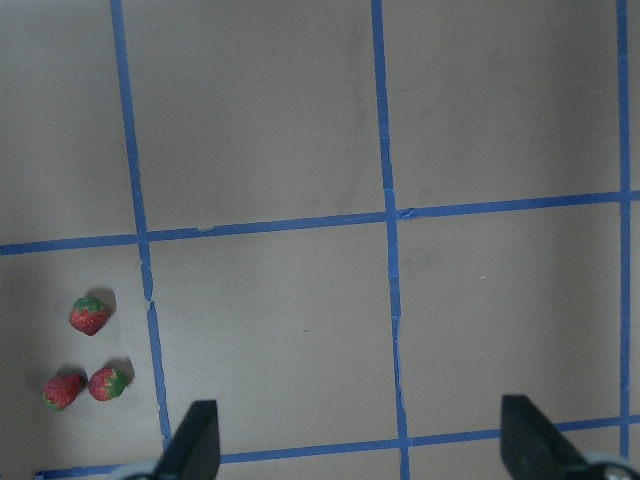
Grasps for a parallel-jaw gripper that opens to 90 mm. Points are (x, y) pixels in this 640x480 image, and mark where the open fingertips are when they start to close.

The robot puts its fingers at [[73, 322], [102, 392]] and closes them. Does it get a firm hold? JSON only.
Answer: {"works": false, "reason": "finger_hits_object"}

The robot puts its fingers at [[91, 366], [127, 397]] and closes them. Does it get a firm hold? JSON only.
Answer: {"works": true}

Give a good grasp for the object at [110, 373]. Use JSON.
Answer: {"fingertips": [[91, 360], [131, 398]]}

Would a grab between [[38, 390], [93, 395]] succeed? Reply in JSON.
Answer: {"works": true}

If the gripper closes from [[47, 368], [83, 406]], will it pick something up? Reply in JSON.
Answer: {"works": true}

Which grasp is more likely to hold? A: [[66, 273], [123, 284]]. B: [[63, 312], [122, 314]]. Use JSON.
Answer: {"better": "B", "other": "misses"}

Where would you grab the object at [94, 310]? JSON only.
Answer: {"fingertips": [[67, 313], [118, 316]]}

